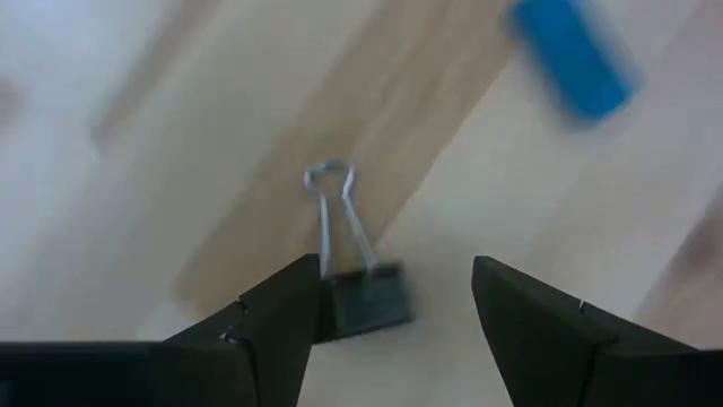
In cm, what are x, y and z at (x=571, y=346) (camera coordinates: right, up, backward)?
(3.7, -2.4, -6.4)

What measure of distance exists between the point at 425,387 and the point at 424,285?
0.111 feet

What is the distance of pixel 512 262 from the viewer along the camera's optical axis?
0.12 metres

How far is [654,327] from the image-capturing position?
124 millimetres

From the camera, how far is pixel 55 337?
0.381 ft

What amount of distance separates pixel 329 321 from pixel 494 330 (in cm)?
4.8

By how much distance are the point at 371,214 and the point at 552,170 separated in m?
0.06

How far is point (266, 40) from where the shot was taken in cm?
12.1

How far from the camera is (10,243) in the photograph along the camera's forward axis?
116 millimetres

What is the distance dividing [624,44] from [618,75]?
0.01m

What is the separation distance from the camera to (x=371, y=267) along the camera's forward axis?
11.9 cm

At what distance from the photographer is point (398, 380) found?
120mm

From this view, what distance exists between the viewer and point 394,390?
12.0cm

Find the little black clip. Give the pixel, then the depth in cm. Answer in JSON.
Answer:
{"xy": [367, 300], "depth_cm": 11.3}

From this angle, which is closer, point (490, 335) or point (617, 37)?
point (490, 335)

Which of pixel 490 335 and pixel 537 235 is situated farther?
pixel 537 235

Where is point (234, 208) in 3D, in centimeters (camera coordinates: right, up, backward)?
(-4.2, 0.0, -11.9)

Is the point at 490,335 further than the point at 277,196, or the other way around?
the point at 277,196
